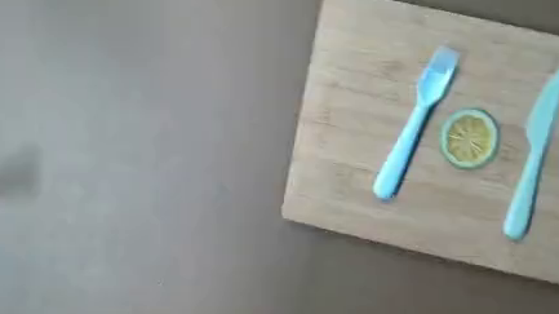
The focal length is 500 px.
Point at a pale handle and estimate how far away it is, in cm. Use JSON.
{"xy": [394, 167], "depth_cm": 52.2}
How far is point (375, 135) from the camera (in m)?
0.52
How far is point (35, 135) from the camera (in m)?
0.57
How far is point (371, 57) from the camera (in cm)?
50.5
